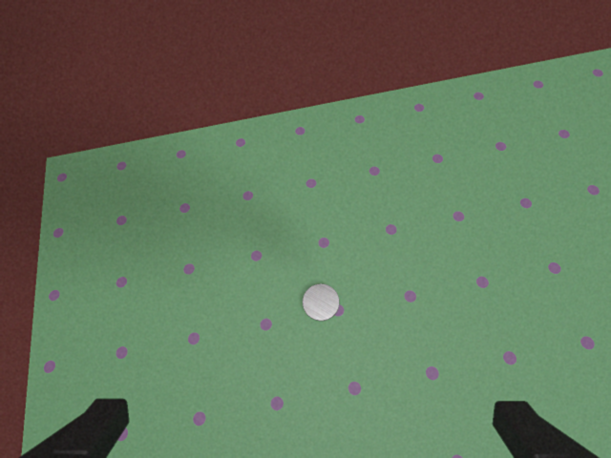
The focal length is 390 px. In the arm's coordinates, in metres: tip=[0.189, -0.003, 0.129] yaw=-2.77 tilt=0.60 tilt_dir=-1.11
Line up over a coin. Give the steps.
Coin: at (321, 301)
Going straight down, the gripper lands at: (320, 402)
Error right in the picture ≈ 0.000 m
Error up in the picture ≈ 0.047 m
Picture right, in the arm's axes = (cos(yaw), sin(yaw)) = (cos(-2.77), sin(-2.77)) = (-0.932, -0.363)
Picture up, in the arm's axes = (-sin(yaw), cos(yaw)) = (0.363, -0.932)
Move = error right × picture right + error up × picture up = 0.000 × (-0.932, -0.363) + 0.047 × (0.363, -0.932) = (0.017, -0.044) m
New position = tip + move = (0.189, -0.003) + (0.017, -0.044) = (0.206, -0.047) m
Length of the move = √(0.017² + (-0.044)²) = 0.047 m
Already lined up (within 0.02 m)? 0.047 ≥ 0.02, so no
